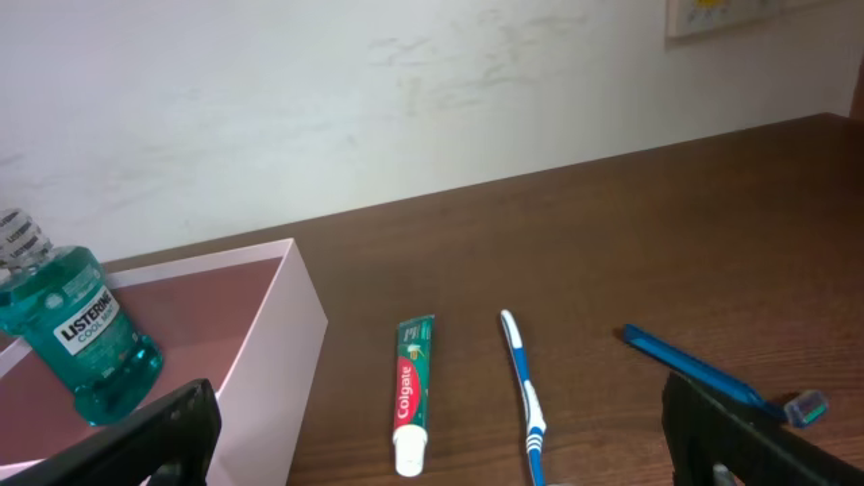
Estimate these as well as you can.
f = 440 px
> What is the current distance between the fingertips and the bottle located at (61, 311)?
(A) 103.6 centimeters
(B) 181.1 centimeters
(C) 33.9 centimeters
(D) 59.2 centimeters
C
> Shift the hand to face the slim blue-and-white toothbrush located at (535, 423): how much over and up or down?
(A) left by 6.3 centimeters, down by 13.6 centimeters
(B) left by 6.3 centimeters, up by 13.6 centimeters
(C) right by 6.3 centimeters, up by 13.6 centimeters
(D) right by 6.3 centimeters, down by 13.6 centimeters
D
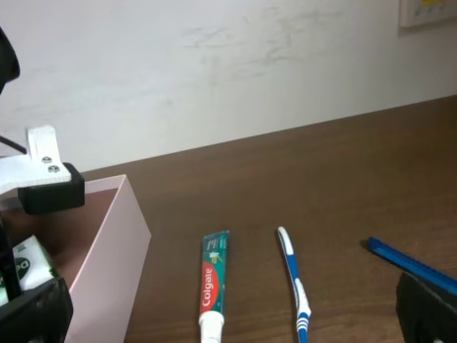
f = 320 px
> What is the current distance between the fingertips and the toothpaste tube located at (215, 241)?
(A) 26.7 centimeters
(B) 13.0 centimeters
A
> Shift the hand to face the blue-white toothbrush located at (303, 309): how much over and up or down?
(A) right by 6.3 centimeters, up by 13.6 centimeters
(B) right by 6.3 centimeters, down by 13.6 centimeters
(C) left by 6.3 centimeters, up by 13.6 centimeters
(D) left by 6.3 centimeters, down by 13.6 centimeters
B
